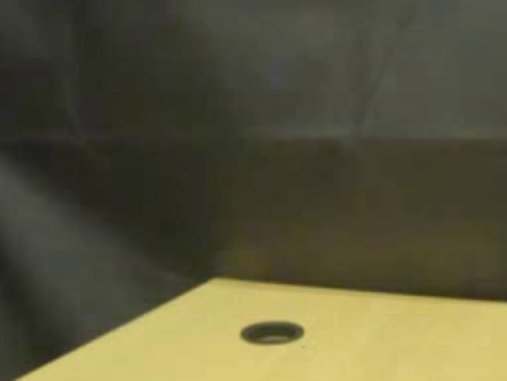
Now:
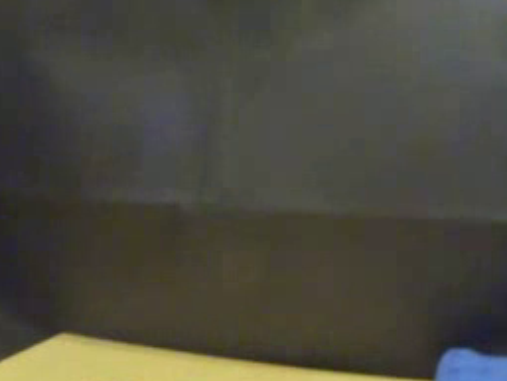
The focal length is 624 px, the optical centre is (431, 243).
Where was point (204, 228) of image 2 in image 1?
[364, 163]
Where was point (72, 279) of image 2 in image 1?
[225, 223]
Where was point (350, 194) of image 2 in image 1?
out of view
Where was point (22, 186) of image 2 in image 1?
[172, 133]
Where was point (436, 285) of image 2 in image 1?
out of view
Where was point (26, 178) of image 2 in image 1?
[176, 125]
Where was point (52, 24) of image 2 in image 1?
out of view
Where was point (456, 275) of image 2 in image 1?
out of view
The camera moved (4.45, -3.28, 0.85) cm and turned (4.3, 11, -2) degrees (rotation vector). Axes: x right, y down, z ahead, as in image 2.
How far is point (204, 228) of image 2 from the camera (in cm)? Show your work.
Match in image 1: (364, 163)
Lens distortion: too large to triangulate
Depth by eye ≈ 59.6 cm
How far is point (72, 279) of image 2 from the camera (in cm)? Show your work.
Match in image 1: (225, 223)
Lens distortion: too large to triangulate
Depth by eye ≈ 60.4 cm
